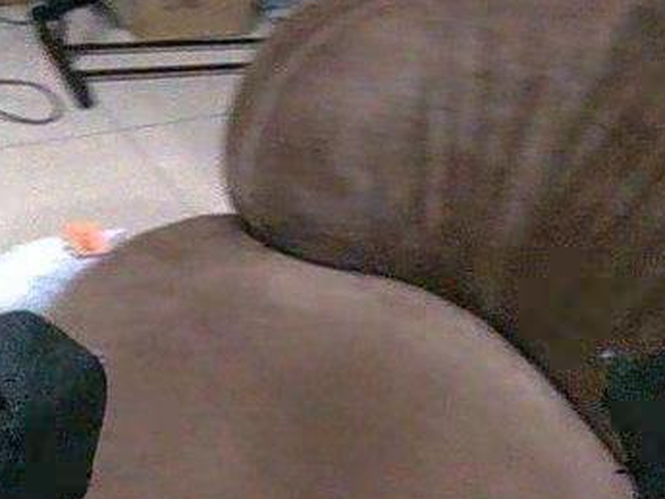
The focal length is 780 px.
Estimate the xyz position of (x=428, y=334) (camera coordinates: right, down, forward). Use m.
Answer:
(0.091, 0.081, 0.737)

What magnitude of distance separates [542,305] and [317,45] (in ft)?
1.04

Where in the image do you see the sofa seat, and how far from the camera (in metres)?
(322, 484), 0.551 metres

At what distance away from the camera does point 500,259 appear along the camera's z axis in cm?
75.0

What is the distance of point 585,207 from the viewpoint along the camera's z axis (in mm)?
692

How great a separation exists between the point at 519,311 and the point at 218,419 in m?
0.32

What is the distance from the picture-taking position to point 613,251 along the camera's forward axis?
67.4 centimetres

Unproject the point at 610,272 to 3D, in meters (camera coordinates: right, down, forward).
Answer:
(0.237, 0.021, 0.677)

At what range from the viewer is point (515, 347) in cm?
76.4

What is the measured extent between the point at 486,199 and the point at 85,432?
674 mm

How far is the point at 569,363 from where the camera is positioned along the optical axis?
2.343ft

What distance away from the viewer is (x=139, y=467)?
1.763 feet

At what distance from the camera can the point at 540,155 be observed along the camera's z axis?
712 millimetres

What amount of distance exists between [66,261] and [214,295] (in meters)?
0.18

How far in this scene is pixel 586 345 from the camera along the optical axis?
2.284 feet
